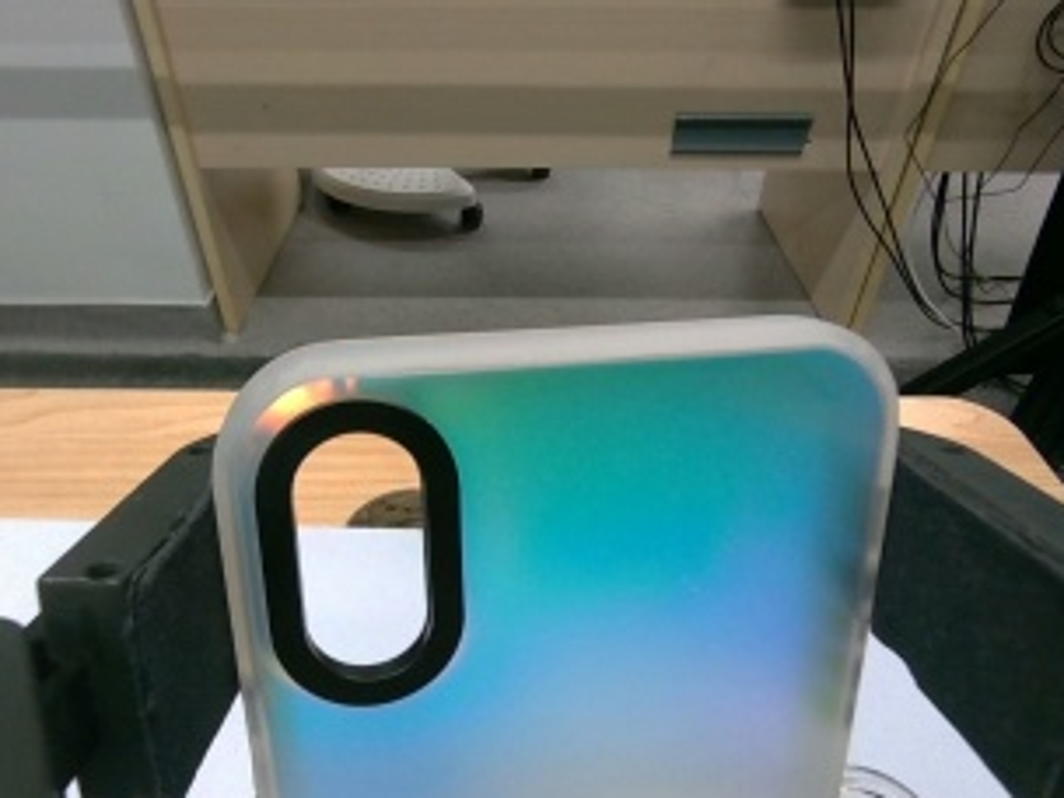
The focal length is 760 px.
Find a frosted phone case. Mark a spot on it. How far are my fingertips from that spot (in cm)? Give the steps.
Where the fingertips would meet: at (558, 463), depth ≈ 11.2 cm
Frosted phone case: at (610, 705), depth ≈ 8.5 cm
Forward = object depth - fingertip depth = 8.5 - 11.2 = -2.7 cm
Right of the fingertips ≈ 0.4 cm
Down from the fingertips ≈ 2.5 cm
Total distance = √(forward² + right² + down²) = √((-2.7)² + 0.4² + 2.5²) = 3.7 cm
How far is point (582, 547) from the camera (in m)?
0.08
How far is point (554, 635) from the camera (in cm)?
8.1
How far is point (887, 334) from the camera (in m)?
1.47
